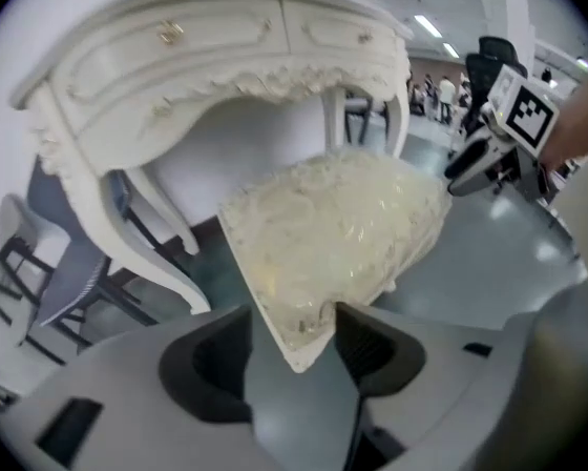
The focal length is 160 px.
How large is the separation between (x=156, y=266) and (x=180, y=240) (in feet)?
1.45

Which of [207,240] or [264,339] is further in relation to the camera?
[207,240]

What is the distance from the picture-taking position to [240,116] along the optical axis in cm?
54.1

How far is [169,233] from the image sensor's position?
1.979 feet

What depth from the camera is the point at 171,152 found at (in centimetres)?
47.2

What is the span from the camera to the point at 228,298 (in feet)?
1.75

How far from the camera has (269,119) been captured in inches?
23.99

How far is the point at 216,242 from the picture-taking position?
28.16 inches

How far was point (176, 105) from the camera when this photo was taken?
153 millimetres

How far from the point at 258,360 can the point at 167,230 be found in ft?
2.07

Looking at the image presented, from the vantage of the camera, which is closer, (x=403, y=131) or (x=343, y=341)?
(x=343, y=341)

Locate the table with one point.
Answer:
[217,56]

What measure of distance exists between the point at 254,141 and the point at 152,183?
0.46 metres

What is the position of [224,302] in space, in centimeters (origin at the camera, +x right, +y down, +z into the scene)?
(-25.2, 24.4, 52.4)

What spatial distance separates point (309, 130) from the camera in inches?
29.23

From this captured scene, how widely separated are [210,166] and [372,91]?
638mm

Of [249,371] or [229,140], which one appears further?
[229,140]

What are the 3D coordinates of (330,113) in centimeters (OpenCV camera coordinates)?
(19.4, -64.3, 69.4)
